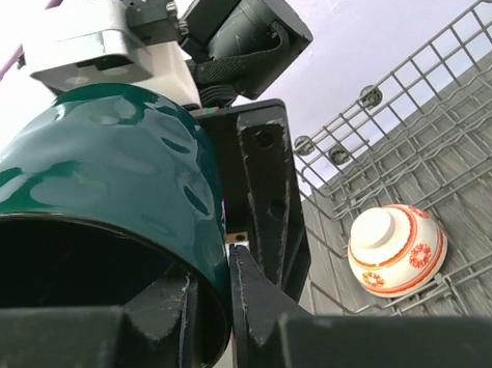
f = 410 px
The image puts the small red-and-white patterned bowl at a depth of 422 millimetres.
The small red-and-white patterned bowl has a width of 101 millimetres.
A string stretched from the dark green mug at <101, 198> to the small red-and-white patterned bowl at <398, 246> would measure 390 millimetres.
